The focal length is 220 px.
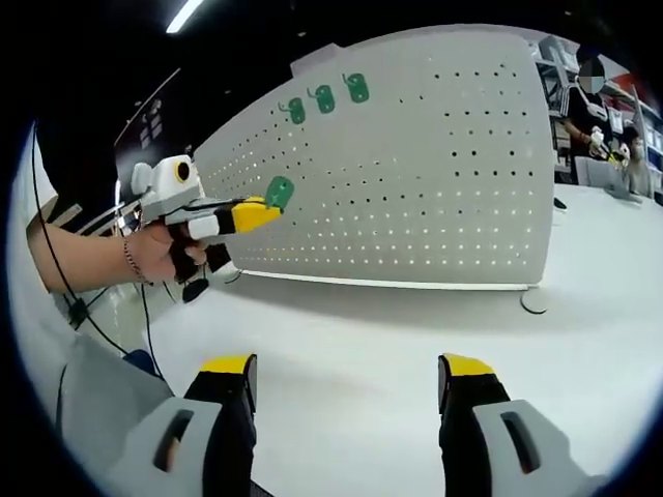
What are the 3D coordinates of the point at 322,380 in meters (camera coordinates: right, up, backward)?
(-0.025, -0.152, -0.234)

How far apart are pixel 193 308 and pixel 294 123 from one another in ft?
1.662

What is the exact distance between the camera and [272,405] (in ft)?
0.683

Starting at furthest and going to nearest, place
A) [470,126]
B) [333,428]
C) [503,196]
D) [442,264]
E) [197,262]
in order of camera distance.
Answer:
[442,264] → [197,262] → [503,196] → [470,126] → [333,428]

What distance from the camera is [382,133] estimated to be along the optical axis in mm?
251

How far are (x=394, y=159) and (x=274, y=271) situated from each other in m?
0.374

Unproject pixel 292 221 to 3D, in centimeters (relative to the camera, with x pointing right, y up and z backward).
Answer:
(-9.5, 6.3, -39.7)

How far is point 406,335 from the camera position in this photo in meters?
0.266

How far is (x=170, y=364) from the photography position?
284mm

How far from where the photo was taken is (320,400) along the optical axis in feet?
0.685

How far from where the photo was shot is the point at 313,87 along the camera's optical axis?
24.9 centimetres

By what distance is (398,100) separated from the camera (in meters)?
0.219

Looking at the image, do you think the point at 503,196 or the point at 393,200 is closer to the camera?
the point at 503,196

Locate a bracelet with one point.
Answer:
(133, 266)

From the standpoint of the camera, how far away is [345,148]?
28.4cm

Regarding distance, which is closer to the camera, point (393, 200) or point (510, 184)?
point (510, 184)

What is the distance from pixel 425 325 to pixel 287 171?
1.061ft

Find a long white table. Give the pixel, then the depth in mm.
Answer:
(383, 362), 238 mm

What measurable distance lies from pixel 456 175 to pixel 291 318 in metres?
0.335
